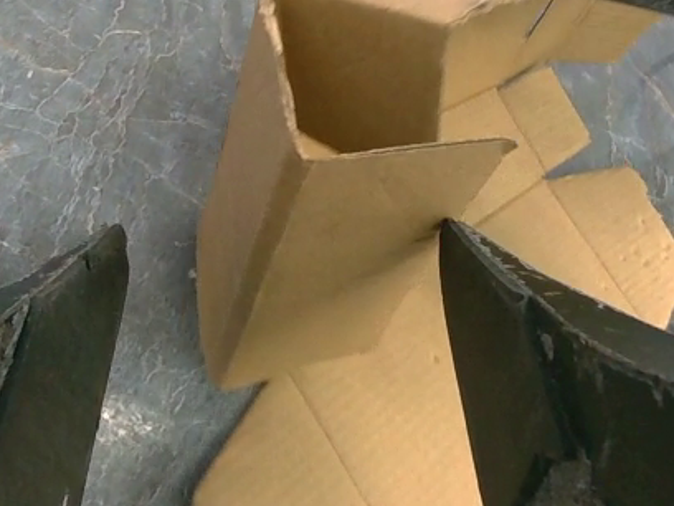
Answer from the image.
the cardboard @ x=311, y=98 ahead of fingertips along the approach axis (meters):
0.027
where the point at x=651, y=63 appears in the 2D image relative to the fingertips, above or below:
above
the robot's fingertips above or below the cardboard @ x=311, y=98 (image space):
below
